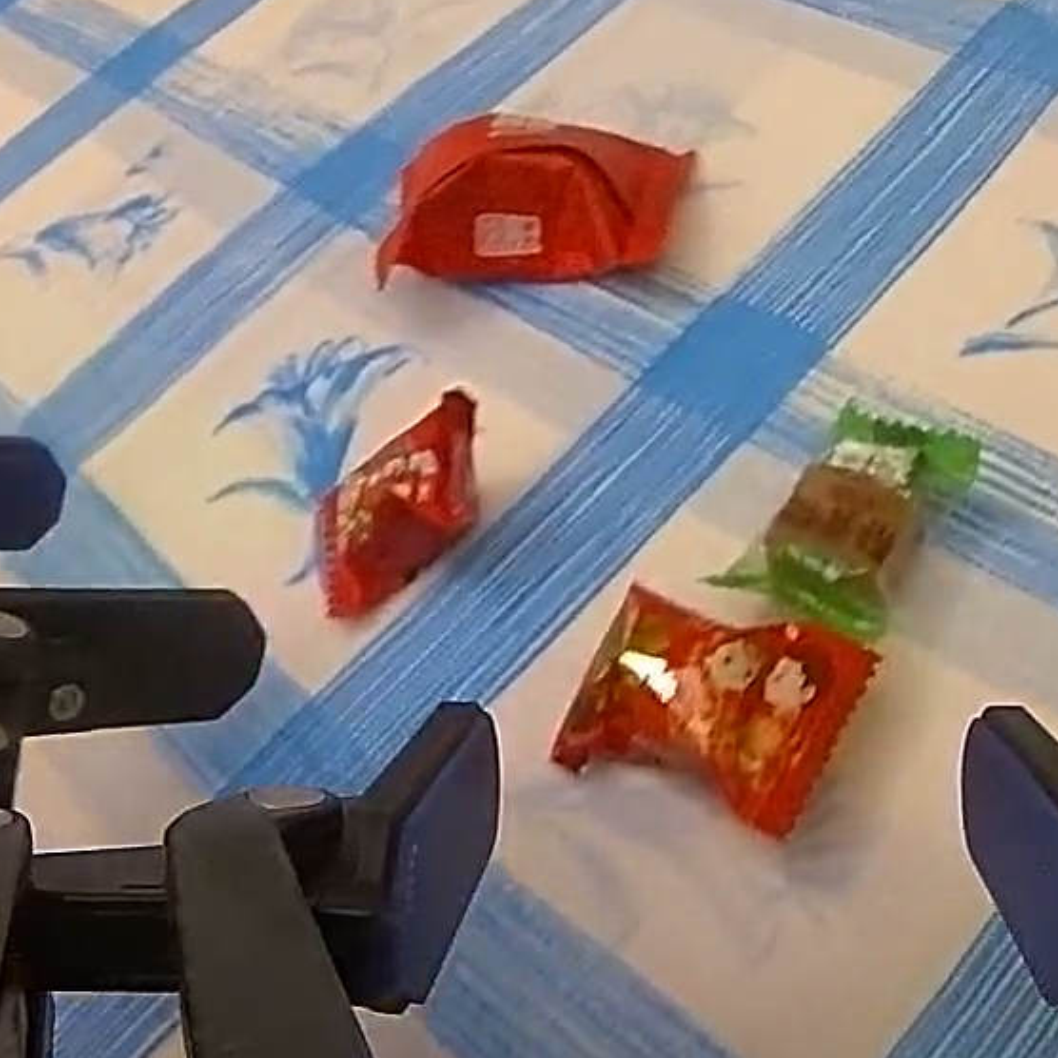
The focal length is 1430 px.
Q1. Shove the large red packet at 529,219 away from the green-wrapped candy at 849,524: does it go right or left in this picture?
A1. Left.

Q2. If the arm must stay on the far side of the red printed candy at 720,678 from the large red packet at 529,219, which side of the red printed candy at 720,678 should it be on, right or left?
A2. Right.

Q3. Swiping on a touchscreen showing this image from the red printed candy at 720,678 straight over to the small red candy at 400,509, would the swipe go left or right?
A3. Left.

Q4. Which side of the small red candy at 400,509, right or left in the camera view, faces away from the green-wrapped candy at 849,524?
A4. Left.

